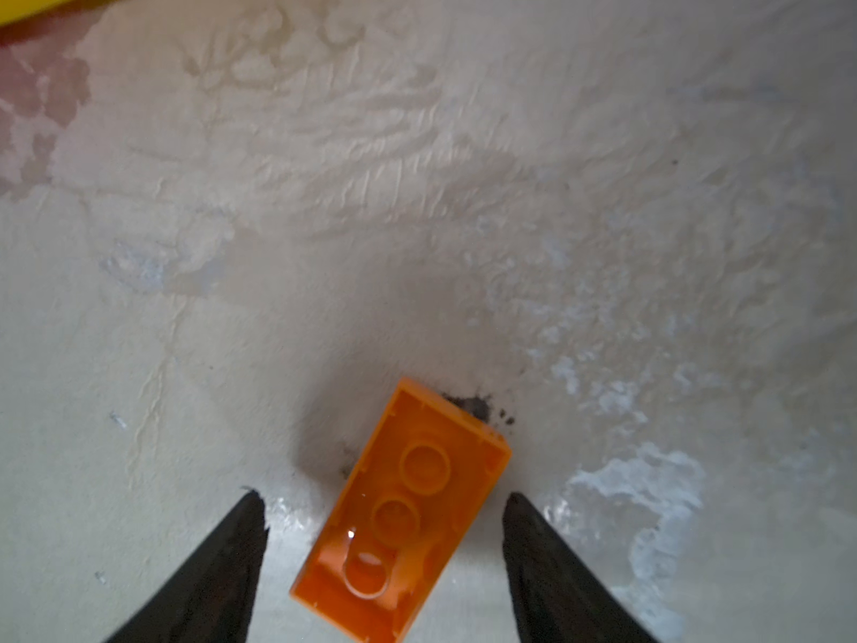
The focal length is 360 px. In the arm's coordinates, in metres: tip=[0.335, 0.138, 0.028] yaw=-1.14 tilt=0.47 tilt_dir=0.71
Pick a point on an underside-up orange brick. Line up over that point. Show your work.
Underside-up orange brick: at (424, 461)
Spot straight below the gripper: (385, 524)
Offset right in the picture ~ 0.011 m
Offset up in the picture ~ 0.016 m
Picture right, in the arm's axes = (cos(yaw), sin(yaw)) = (cos(-1.14), sin(-1.14)) = (0.418, -0.909)
Picture up, in the arm's axes = (-sin(yaw), cos(yaw)) = (0.909, 0.418)
Move = offset right * picture right + offset up * picture up = 0.011 * (0.418, -0.909) + 0.016 * (0.909, 0.418) = (0.019, -0.003) m
Goal = tip + move = (0.335, 0.138) + (0.019, -0.003) = (0.354, 0.135) m
Distance to move = sqrt(0.019**2 + (-0.003)**2) = 0.019 m
Lined up to begin with (within 0.02 m)? 0.019 < 0.02, so yes
